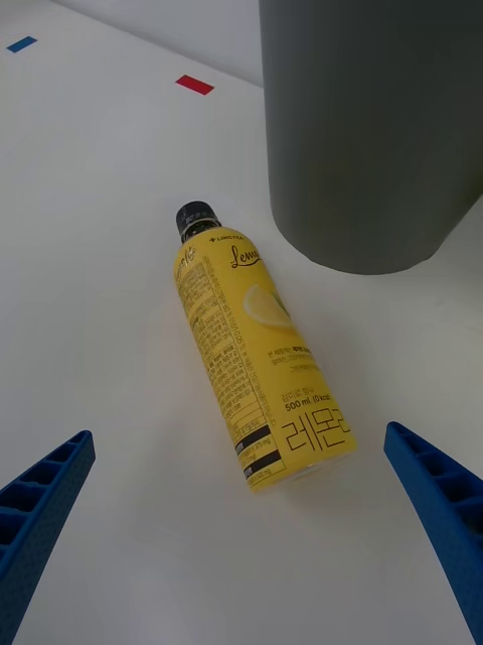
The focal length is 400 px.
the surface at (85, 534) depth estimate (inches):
9.1
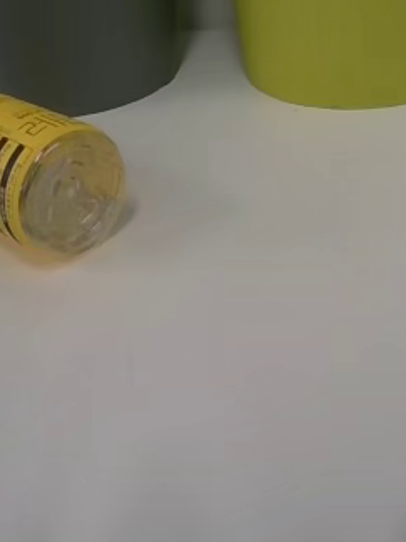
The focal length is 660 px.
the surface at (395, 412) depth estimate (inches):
9.0
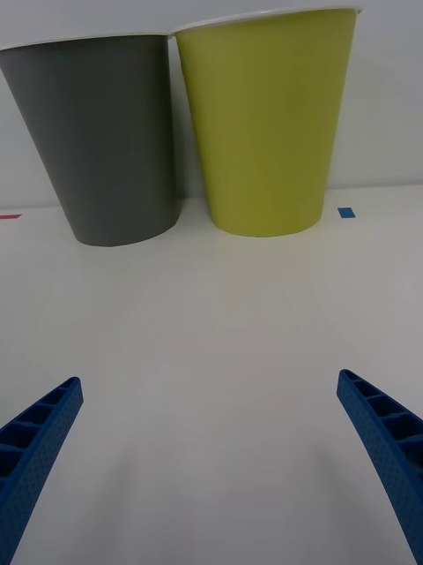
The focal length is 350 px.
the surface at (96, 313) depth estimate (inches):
13.3
